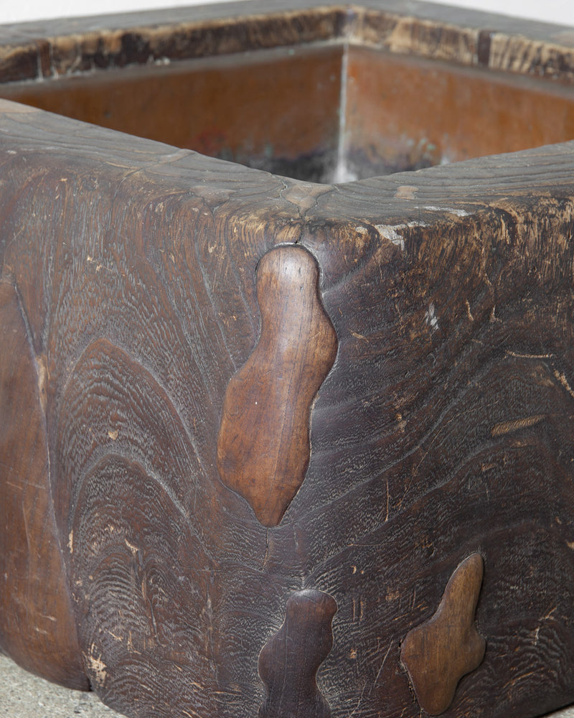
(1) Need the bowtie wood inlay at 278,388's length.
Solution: close to 12.0 cm
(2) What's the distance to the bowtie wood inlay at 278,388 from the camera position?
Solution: It's roughly 73.1 cm from the lens.
